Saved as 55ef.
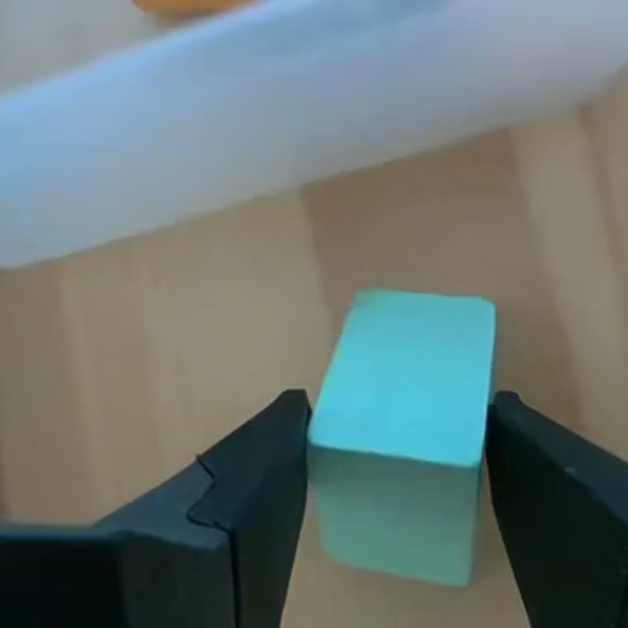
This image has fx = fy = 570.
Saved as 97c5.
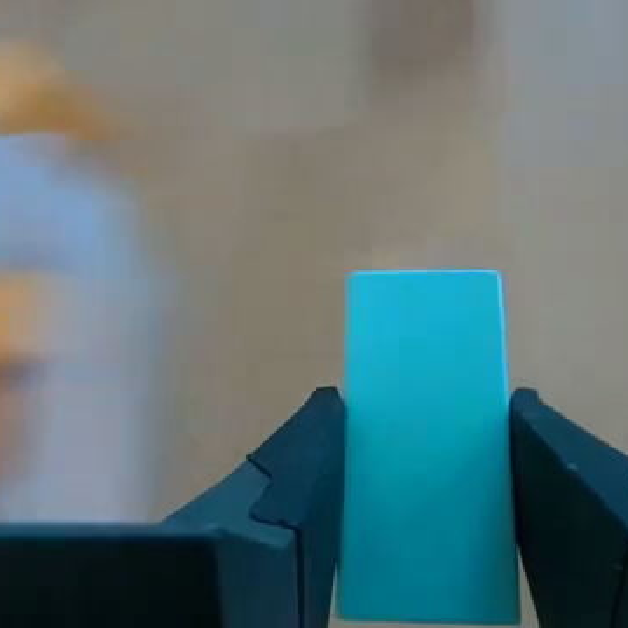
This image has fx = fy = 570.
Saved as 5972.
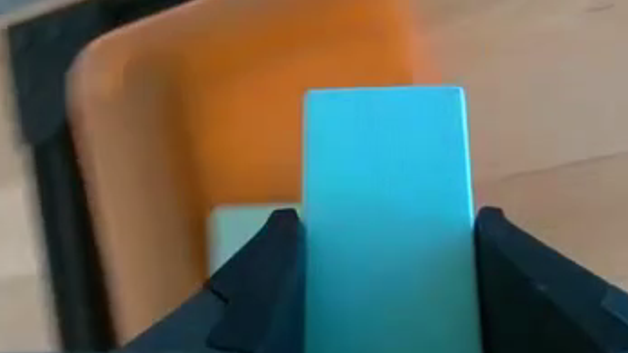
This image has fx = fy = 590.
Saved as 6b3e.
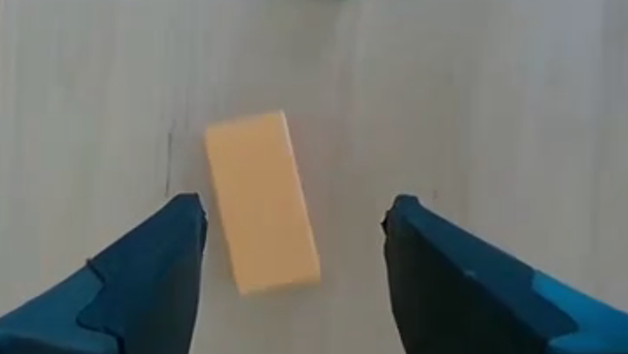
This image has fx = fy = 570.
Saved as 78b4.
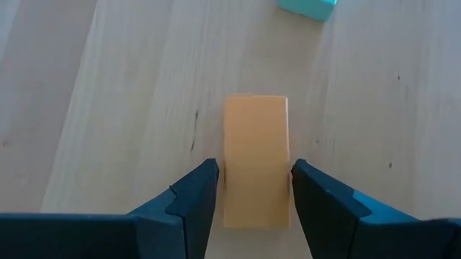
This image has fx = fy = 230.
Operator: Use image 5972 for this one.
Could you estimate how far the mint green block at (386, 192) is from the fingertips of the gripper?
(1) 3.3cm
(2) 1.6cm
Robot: 2
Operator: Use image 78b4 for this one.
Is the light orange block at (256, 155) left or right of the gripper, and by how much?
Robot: 0.1cm to the right.
